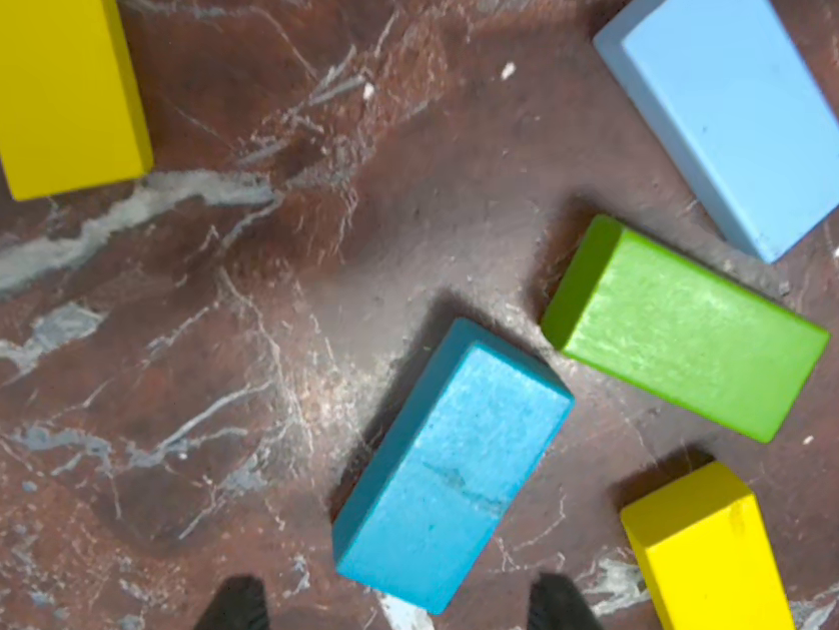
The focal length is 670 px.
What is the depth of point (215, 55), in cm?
13.7
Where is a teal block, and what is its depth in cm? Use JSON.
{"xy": [451, 465], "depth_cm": 15.0}
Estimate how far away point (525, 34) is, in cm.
14.5
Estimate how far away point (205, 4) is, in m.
0.134
